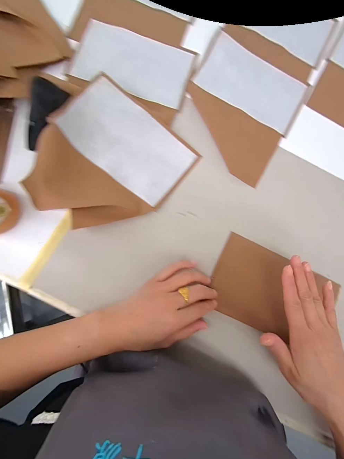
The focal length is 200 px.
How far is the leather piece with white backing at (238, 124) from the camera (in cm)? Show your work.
Opposite edges: (294, 55), (229, 172)
Actual size ≈ 22.2 cm
Size in the image = √((294 - 229)² + (172 - 55)²) = 134 px
Depth = focal length · actual size / size in the image = 200 · 22.2 / 134 = 33.1 cm
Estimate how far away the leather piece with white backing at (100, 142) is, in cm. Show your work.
Opposite edges: (132, 97), (38, 210)
Actual size ≈ 20.9 cm
Size in the image = √((132 - 38)² + (210 - 97)²) = 147 px
Depth = focal length · actual size / size in the image = 200 · 20.9 / 147 = 28.4 cm
